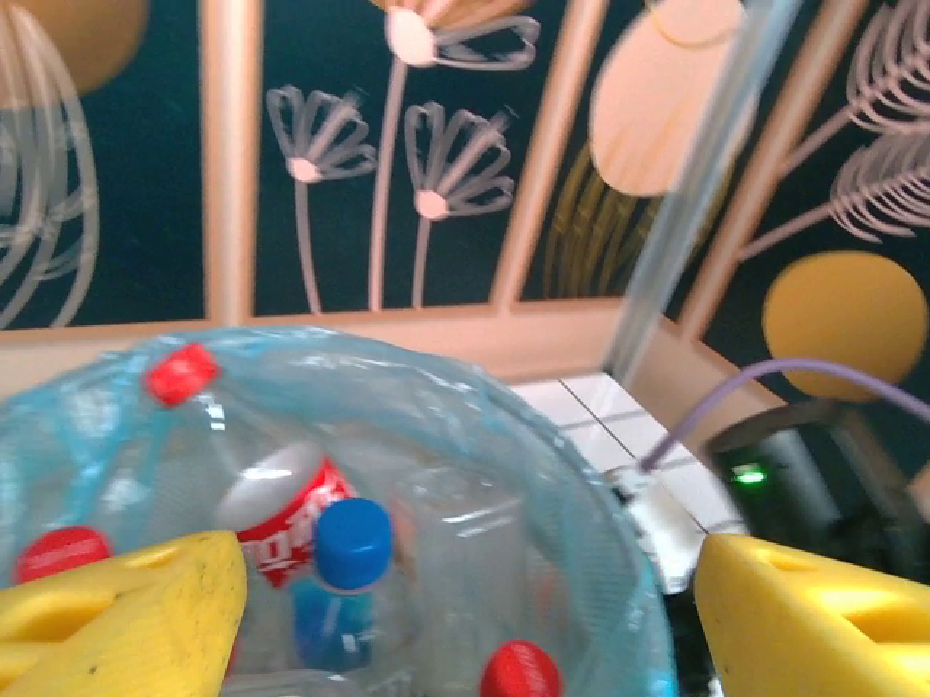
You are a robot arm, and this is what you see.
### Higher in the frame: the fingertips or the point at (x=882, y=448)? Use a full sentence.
In the frame, the point at (x=882, y=448) appears higher than the fingertips.

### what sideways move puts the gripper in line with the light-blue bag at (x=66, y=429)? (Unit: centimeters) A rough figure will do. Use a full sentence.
The lateral move that lines the hand up with the light-blue bag at (x=66, y=429) is 17 cm left.

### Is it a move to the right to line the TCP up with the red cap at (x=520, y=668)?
yes

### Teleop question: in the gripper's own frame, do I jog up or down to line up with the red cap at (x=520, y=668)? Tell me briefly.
The gripper should go down.

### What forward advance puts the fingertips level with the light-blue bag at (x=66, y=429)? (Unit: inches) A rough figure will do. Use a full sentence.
Along the tool axis, the light-blue bag at (x=66, y=429) sits beyond the tool tip by 5 in.

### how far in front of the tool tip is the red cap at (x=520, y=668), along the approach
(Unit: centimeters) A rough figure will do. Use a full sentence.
The forward distance from the fingertips along the gripper's pointing direction to the red cap at (x=520, y=668) is 7 cm.

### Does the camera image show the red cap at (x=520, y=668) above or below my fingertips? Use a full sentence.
In the camera image, the red cap at (x=520, y=668) is below the fingertips.

